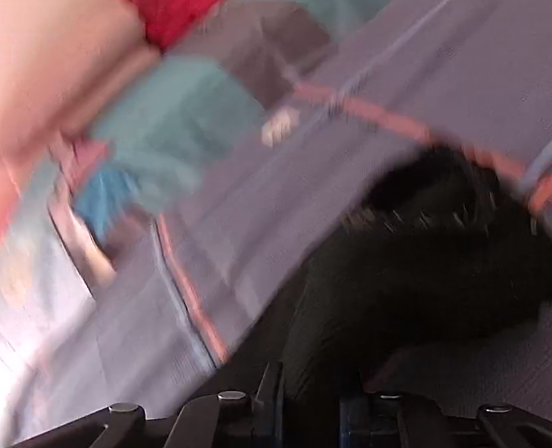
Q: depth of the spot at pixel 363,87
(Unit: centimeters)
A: I'd say 30.1 cm.
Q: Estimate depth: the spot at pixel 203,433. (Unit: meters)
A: Roughly 0.079 m.
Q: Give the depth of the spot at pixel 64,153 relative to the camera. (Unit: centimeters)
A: Roughly 103.8 cm from the viewpoint.
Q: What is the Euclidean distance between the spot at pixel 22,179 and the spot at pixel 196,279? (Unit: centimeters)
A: I get 99.2 cm.
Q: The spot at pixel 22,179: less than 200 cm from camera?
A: Yep
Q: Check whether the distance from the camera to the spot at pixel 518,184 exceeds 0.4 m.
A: Nope
